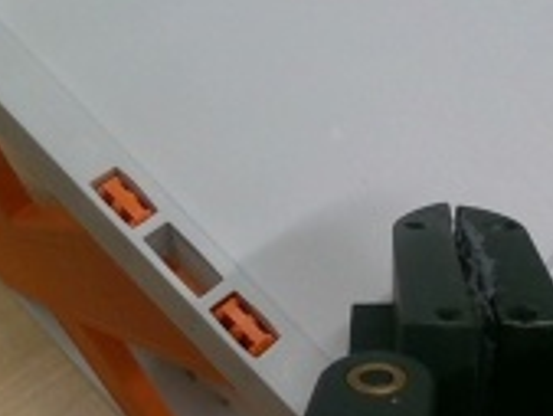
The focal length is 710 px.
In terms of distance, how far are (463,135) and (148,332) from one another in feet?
0.25

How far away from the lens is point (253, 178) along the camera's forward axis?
0.383ft

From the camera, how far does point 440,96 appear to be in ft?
0.42

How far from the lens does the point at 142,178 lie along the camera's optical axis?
112mm

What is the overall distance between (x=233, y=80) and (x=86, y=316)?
0.280ft

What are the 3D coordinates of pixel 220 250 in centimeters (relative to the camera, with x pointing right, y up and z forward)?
(-0.8, -0.6, 10.8)

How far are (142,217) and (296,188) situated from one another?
0.02 meters

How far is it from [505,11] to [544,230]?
0.173 feet

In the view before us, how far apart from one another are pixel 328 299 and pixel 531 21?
0.258 feet

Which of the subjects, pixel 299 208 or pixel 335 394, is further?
pixel 299 208

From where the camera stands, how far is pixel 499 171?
0.12m

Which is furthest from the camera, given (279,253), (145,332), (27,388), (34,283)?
(27,388)

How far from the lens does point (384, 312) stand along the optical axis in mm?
89

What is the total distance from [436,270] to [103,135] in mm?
58

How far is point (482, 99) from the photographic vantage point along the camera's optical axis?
13.0 centimetres

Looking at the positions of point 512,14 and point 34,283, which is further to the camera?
point 34,283

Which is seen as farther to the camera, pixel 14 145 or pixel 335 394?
pixel 14 145

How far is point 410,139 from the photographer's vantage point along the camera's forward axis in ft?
0.41

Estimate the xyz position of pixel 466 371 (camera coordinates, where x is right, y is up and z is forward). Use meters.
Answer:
(0.021, -0.018, 0.075)

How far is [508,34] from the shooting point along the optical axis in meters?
0.14

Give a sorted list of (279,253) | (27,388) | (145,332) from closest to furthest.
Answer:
(279,253), (145,332), (27,388)

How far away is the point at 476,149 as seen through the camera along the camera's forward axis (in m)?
0.12

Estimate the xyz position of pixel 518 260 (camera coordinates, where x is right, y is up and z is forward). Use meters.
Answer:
(0.030, -0.006, 0.086)
